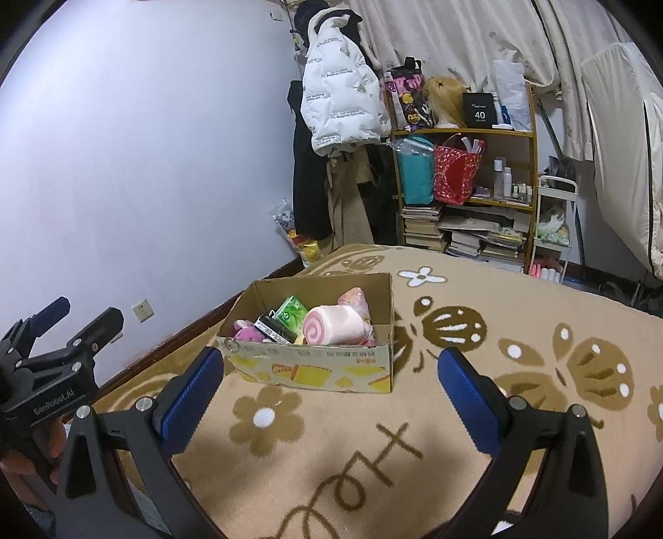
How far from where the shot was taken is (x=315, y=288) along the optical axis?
429 mm

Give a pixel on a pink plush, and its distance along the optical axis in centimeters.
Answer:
(247,329), 36.4 centimeters

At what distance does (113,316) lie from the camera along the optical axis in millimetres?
131

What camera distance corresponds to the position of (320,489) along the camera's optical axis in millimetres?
224

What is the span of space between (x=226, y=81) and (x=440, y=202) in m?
1.296

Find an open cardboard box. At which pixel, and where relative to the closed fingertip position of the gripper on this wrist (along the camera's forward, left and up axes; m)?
[315, 366], offset (0.188, 0.022, -0.082)

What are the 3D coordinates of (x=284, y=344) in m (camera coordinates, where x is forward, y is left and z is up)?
(0.303, 0.057, -0.085)

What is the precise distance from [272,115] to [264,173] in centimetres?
35.9

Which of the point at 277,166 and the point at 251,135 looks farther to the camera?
the point at 277,166

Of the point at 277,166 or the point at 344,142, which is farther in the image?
the point at 277,166

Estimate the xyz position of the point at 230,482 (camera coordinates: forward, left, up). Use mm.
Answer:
(231, 132, -270)

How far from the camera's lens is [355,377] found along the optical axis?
1.044 ft

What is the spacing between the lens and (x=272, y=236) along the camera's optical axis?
143.5 centimetres

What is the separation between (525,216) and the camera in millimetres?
917

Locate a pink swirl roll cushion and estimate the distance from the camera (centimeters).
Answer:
(335,325), 28.7 centimeters

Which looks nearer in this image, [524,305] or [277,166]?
[524,305]

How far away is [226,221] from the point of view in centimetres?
121.5

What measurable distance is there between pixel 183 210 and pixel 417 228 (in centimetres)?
115.6

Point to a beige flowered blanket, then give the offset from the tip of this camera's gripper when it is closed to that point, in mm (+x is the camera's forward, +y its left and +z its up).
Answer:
(518, 332), offset (223, -326, -63)

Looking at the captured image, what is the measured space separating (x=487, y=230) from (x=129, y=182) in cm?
166.0

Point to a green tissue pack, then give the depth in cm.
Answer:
(291,311), 41.9 cm

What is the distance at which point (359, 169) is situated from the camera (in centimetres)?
121.8

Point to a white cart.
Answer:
(553, 232)
